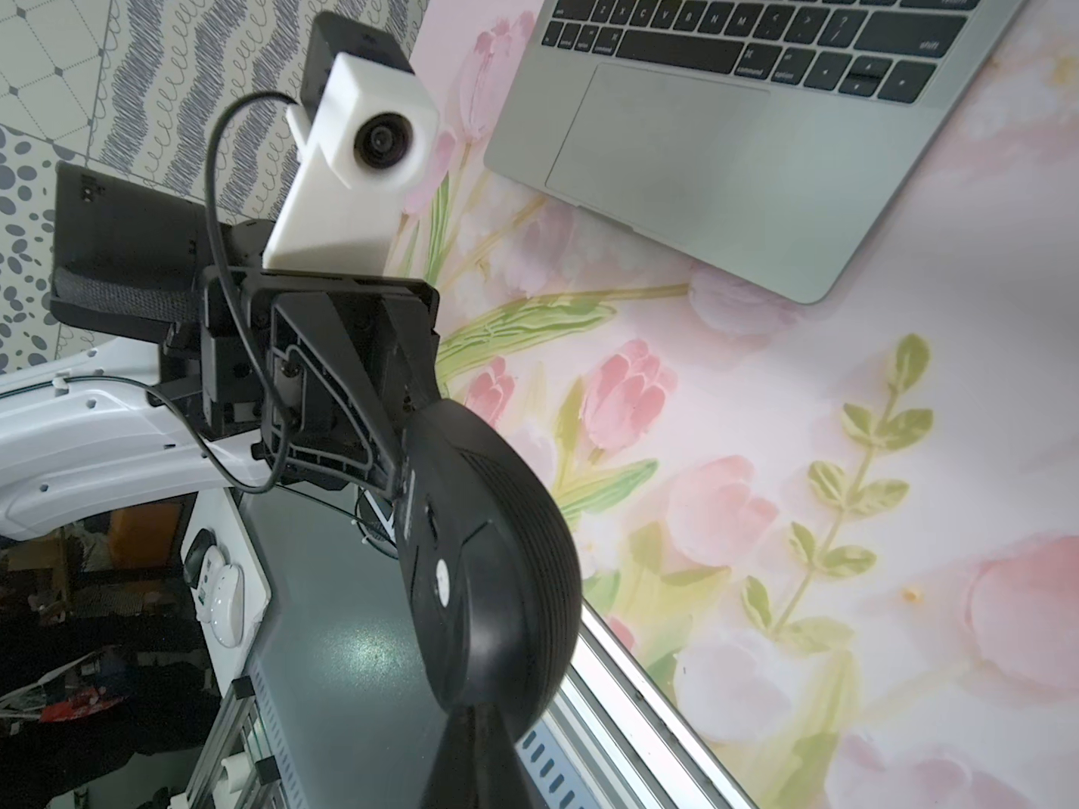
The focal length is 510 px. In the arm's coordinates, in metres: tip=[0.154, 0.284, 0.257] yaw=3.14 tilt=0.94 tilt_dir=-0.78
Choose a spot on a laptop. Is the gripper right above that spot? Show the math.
Laptop: pixel (736, 127)
Spot straight below the gripper: (528, 709)
Error right in the image ≈ -0.009 m, after correcting for the viewing angle (in raw pixels, the point is right of the landing spot)
Error up in the image ≈ 0.254 m
Image right, in the arm's axes = (cos(yaw), sin(yaw)) = (cos(3.14), sin(3.14)) = (-1.000, 0.002)
Image up, in the arm's axes = (-sin(yaw), cos(yaw)) = (-0.002, -1.000)
Move = error right × image right + error up × image up = -0.009 × (-1.000, 0.002) + 0.254 × (-0.002, -1.000) = (0.008, -0.254) m
Target = tip + move = (0.154, 0.284) + (0.008, -0.254) = (0.162, 0.030) m
Distance to move = √(0.008² + (-0.254)²) = 0.254 m
Lined up (within 0.02 m)? 0.254 ≥ 0.02, so no
